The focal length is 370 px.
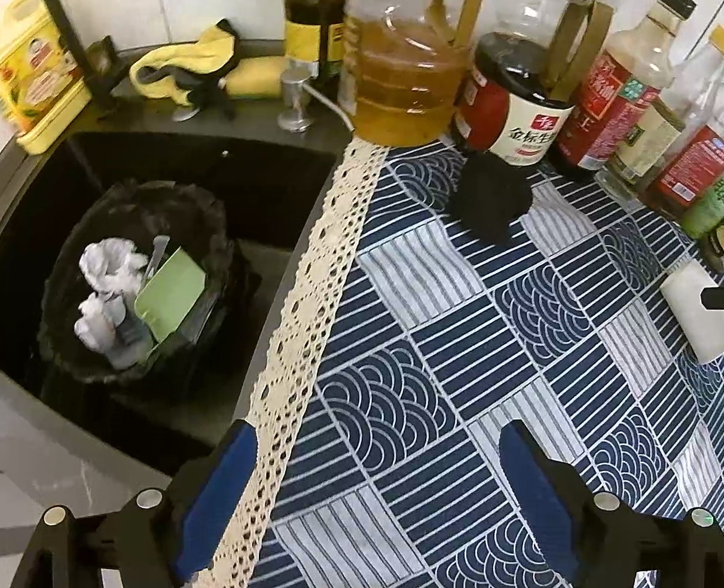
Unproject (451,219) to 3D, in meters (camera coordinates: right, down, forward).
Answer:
(0.074, -0.064, 0.300)

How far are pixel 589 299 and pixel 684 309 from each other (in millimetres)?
112

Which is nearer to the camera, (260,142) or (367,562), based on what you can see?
(367,562)

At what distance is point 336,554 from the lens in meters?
0.190

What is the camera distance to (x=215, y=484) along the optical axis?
0.080 meters

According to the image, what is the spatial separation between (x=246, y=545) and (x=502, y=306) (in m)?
0.252

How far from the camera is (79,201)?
0.415m

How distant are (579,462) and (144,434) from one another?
1.435 feet

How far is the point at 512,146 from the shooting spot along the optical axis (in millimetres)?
295

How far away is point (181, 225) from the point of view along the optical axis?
396 millimetres

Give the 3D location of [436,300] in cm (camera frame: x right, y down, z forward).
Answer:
(5.5, 0.5, 26.9)

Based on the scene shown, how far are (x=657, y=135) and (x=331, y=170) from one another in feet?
1.041

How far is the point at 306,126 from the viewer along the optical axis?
13.39 inches

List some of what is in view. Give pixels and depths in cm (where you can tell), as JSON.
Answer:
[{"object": "black tap", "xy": [59, 12]}, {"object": "black-lined bin", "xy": [139, 282], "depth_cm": 38.5}, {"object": "yellow rag", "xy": [187, 63], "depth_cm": 33.2}, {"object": "dark sink", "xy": [199, 168], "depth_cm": 38.1}, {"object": "cup", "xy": [698, 312]}, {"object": "cloth", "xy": [469, 348], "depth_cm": 25.5}]

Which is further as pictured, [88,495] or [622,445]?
[622,445]

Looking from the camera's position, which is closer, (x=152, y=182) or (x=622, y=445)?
(x=622, y=445)

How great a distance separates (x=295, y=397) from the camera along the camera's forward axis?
0.233 meters

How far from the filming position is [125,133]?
1.147 ft
